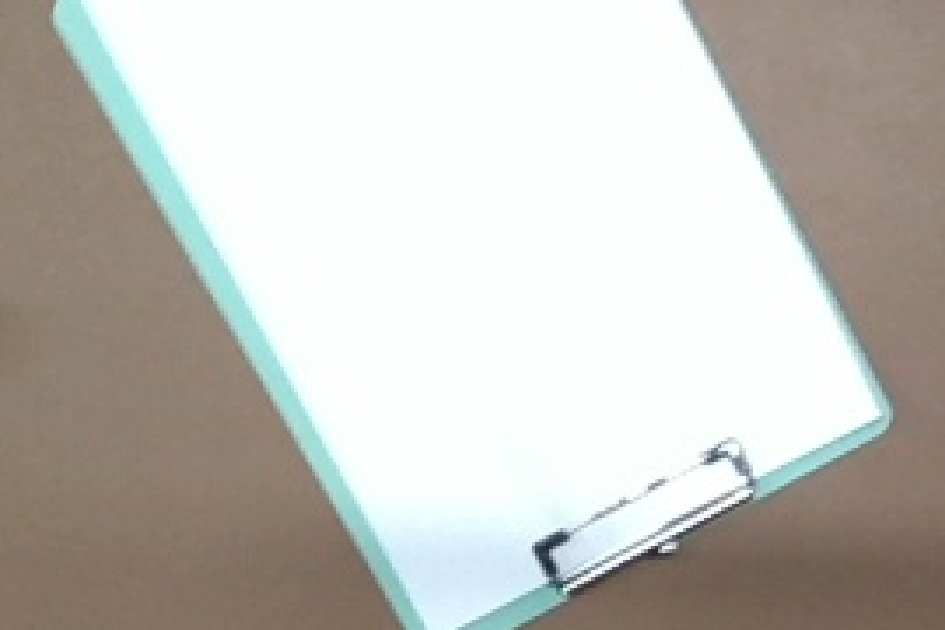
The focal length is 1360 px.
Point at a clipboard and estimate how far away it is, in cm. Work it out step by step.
Location: (411, 89)
Edges: (242, 344), (716, 72)
Span in pixels = √((716 - 242)² + (344 - 72)²) = 546 px
True span ≈ 22.1 cm
Depth = focal length × true span / span in pixels = 1360 × 22.1 / 546 = 55.0 cm
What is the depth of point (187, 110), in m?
0.541
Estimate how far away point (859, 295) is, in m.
0.552
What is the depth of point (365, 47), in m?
0.537
